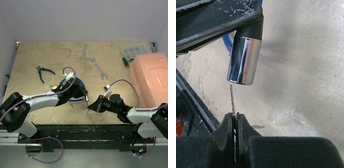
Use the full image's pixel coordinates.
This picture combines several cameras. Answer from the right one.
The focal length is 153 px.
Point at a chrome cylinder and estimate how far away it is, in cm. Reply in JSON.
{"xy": [244, 59], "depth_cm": 12.4}
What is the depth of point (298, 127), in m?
0.16
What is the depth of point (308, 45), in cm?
15.8
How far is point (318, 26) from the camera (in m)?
0.15
